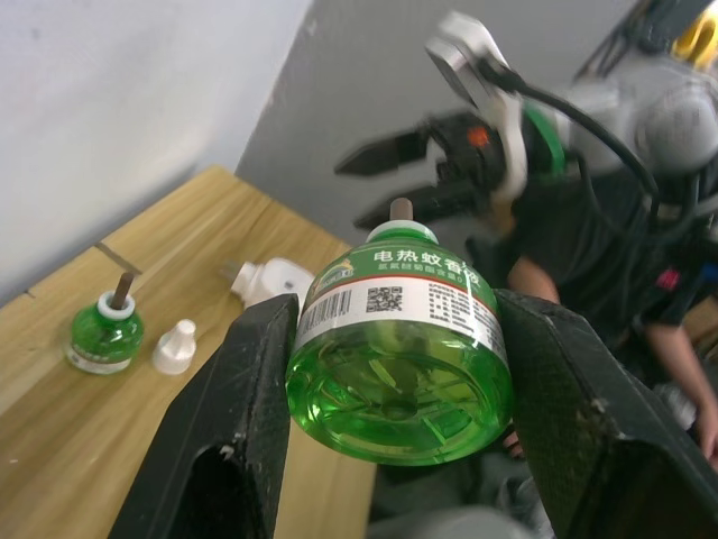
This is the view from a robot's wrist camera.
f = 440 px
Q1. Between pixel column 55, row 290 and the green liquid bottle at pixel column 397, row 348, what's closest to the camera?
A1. green liquid bottle at pixel column 397, row 348

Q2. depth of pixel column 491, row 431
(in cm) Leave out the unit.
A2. 8.6

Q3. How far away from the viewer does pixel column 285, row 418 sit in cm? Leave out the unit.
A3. 8.4

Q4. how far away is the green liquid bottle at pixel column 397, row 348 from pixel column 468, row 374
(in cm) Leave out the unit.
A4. 1.4

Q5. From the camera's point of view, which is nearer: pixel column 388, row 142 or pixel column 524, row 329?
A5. pixel column 524, row 329

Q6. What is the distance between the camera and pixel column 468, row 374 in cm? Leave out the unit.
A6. 7.7

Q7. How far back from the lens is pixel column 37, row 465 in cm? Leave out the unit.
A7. 24.3

